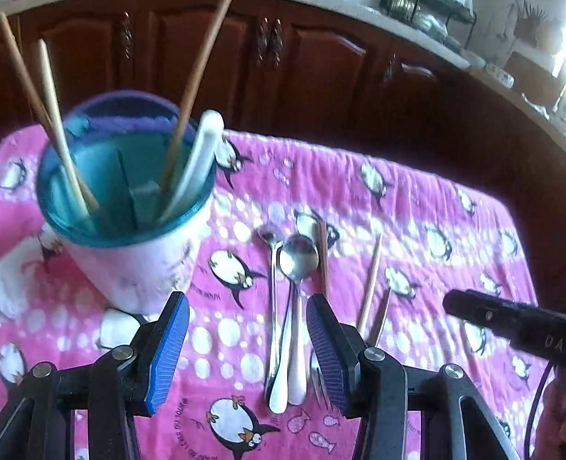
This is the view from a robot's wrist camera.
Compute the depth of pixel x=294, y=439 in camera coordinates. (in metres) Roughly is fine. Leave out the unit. 0.17
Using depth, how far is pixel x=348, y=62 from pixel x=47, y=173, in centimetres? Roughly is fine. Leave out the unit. 91
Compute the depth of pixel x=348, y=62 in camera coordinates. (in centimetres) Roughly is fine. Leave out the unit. 79
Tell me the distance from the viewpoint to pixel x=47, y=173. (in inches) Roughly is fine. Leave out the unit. 5
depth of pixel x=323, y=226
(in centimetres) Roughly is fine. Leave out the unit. 33
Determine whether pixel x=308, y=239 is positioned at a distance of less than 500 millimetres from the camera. Yep.
